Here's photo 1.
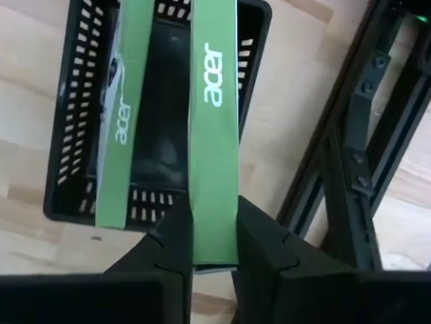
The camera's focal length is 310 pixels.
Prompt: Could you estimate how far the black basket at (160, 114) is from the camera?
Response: 23.4 centimeters

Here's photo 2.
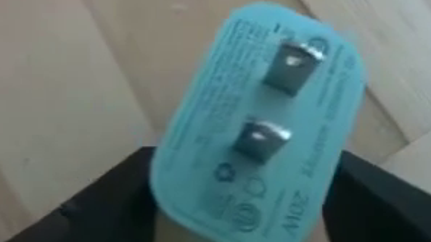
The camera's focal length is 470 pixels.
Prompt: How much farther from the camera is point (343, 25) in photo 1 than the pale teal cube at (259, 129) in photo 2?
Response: 18.3 centimeters

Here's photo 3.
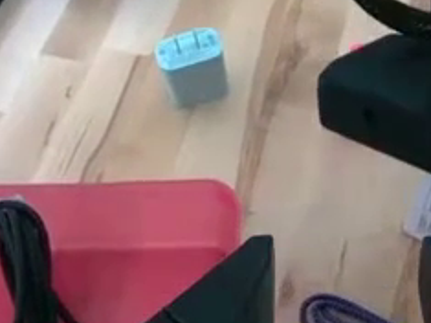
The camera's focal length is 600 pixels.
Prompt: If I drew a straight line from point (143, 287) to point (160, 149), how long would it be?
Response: 9.5 centimeters

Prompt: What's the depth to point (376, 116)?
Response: 19.1 centimeters

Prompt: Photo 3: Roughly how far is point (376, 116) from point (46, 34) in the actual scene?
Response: 34.6 centimeters

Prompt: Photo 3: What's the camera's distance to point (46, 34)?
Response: 47.4 centimeters

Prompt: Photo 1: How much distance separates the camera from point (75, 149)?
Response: 19.9 centimeters

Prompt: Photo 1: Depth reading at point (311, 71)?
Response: 26.0 centimeters

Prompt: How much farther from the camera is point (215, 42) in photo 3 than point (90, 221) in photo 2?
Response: 32.0 centimeters

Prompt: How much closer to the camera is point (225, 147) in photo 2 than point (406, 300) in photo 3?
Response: 25.6 centimeters

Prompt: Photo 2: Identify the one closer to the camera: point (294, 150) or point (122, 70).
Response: point (294, 150)

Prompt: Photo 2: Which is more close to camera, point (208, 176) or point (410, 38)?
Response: point (208, 176)

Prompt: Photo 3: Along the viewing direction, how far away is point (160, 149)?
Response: 40.6 centimeters

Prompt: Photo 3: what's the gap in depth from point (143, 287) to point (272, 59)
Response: 7.6 centimeters

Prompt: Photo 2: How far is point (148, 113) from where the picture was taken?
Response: 12.2 centimeters

